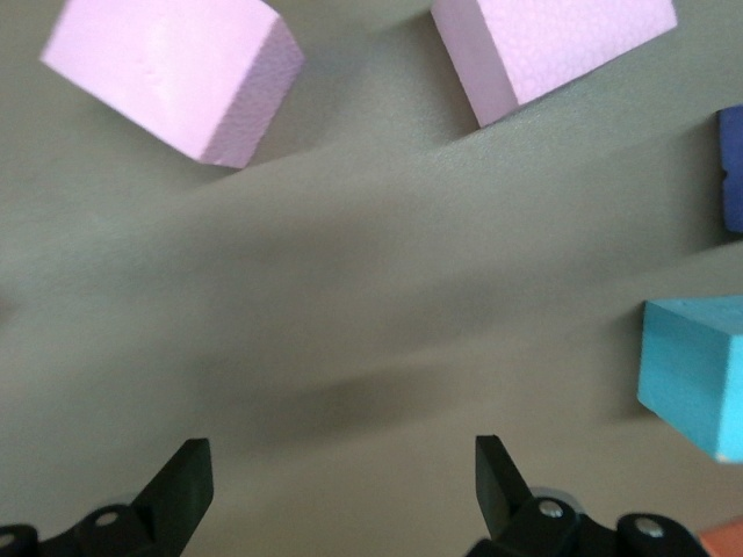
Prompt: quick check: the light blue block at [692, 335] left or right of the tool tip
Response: Right

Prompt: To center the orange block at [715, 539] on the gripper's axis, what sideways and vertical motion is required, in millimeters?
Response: 213 millimeters right / 104 millimeters down

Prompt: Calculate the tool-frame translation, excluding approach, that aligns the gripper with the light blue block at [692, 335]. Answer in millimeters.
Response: 157 millimeters right / 30 millimeters up

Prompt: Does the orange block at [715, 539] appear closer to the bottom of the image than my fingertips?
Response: Yes

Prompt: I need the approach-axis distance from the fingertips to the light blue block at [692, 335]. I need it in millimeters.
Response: 42 millimeters

